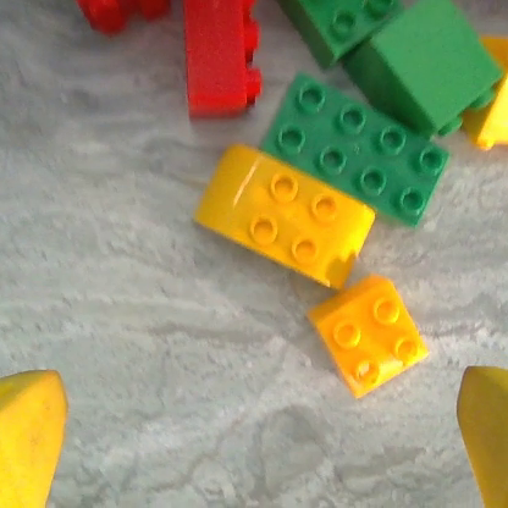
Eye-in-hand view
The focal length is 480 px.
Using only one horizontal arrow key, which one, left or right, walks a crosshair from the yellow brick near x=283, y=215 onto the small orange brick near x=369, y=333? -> right
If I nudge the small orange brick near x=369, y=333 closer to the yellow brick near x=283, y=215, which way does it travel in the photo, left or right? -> left
